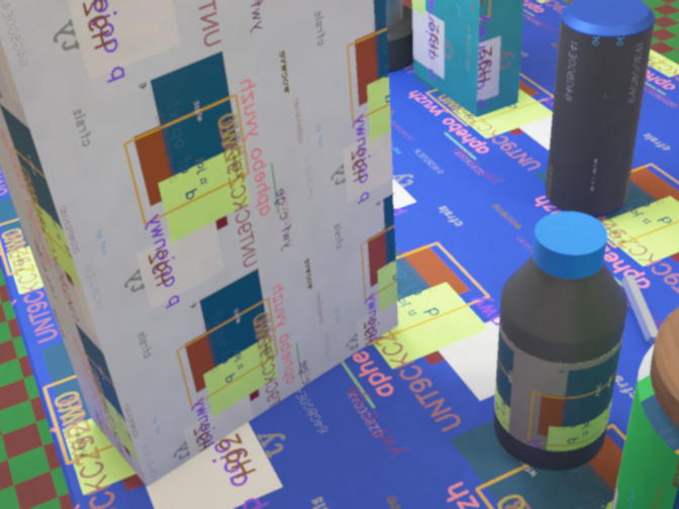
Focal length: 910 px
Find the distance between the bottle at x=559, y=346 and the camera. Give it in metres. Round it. 0.39
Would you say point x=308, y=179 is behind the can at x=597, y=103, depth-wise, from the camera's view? no
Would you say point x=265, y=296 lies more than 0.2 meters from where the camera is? yes
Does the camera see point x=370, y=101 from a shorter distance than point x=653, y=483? no
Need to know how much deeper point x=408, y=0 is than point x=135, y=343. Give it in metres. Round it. 2.07
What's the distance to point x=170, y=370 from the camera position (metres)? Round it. 0.42
